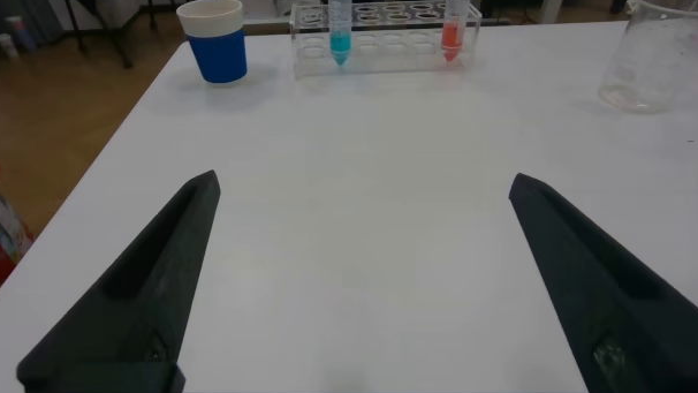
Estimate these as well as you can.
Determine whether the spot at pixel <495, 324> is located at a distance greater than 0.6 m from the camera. no
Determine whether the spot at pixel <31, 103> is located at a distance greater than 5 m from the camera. no
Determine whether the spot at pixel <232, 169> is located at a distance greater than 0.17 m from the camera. yes
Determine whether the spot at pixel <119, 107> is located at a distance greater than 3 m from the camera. no
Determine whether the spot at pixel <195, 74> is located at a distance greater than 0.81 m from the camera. no
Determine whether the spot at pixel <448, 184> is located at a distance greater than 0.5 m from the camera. no
